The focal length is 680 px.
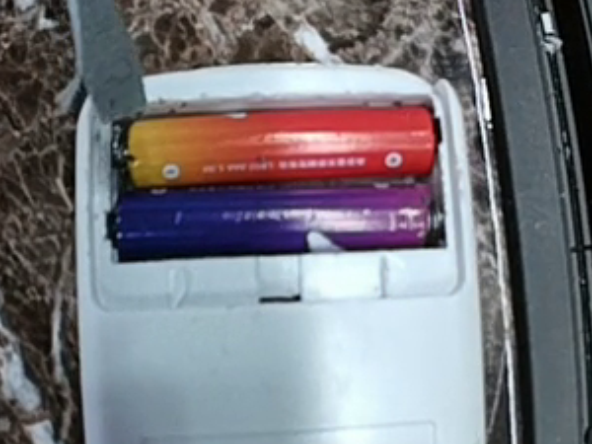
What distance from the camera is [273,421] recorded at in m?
0.080

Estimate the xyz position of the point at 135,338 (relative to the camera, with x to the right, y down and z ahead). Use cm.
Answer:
(-2.0, 1.4, 8.2)

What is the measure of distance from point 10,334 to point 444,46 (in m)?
0.089

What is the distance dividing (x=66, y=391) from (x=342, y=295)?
5.6cm

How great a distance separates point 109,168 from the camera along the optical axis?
9.0 centimetres

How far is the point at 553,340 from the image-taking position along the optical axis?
0.328 ft

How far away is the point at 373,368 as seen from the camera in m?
0.082

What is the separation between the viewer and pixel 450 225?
88 mm

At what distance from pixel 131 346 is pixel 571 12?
0.087 m

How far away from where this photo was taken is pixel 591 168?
0.102 meters

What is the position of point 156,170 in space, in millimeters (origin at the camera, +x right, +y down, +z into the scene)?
(-19, -7, 89)

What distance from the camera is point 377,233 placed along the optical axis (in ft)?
0.286

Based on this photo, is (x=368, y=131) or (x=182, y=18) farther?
(x=182, y=18)

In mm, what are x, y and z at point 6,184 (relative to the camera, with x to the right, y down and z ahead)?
(-52, -7, 114)

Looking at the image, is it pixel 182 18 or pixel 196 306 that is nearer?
pixel 196 306

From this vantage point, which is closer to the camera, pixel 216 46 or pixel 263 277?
pixel 263 277

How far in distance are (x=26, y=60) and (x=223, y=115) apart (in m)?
0.048

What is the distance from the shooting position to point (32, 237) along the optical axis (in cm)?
11.2

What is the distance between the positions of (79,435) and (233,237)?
50mm

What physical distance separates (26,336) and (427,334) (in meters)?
0.070

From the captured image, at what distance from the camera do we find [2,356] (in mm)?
111
